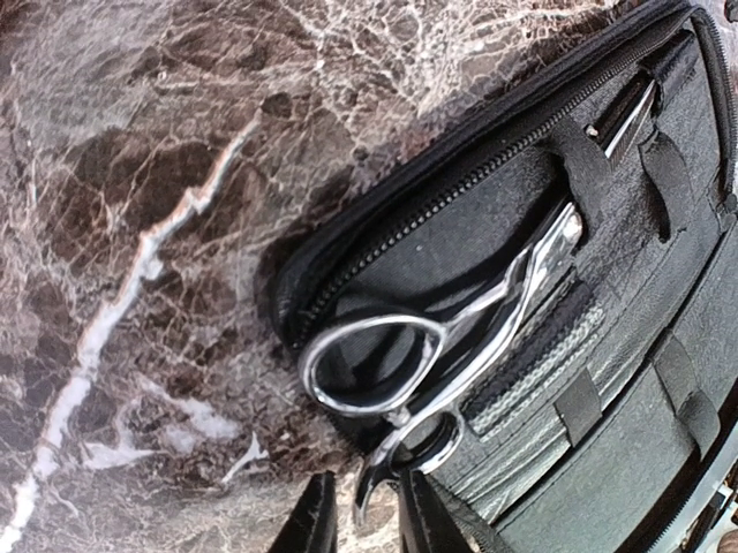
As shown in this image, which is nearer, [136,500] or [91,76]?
[91,76]

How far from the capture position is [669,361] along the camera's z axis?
0.431ft

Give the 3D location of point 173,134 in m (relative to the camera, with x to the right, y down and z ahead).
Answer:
(-0.037, -0.029, 0.069)

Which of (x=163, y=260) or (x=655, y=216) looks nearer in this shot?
(x=163, y=260)

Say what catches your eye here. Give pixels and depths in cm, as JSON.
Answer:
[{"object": "open black case", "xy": [646, 300], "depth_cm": 12.5}, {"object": "silver scissors", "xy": [461, 334], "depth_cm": 9.7}]

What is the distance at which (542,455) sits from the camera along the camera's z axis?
0.403 ft

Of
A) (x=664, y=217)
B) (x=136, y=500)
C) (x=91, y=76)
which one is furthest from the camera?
(x=664, y=217)

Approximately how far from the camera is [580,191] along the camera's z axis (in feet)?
0.291

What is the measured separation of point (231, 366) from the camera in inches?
3.36

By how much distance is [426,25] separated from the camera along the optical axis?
0.081 meters

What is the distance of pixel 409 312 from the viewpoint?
87mm

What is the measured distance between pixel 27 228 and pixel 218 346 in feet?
0.166

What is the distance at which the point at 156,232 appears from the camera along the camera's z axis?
0.239ft

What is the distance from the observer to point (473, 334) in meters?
0.097

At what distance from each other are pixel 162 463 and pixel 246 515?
0.030 m

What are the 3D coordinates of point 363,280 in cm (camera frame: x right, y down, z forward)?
(0.1, 0.1, 8.3)

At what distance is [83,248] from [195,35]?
0.049 meters

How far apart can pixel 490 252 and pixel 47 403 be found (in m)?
0.115
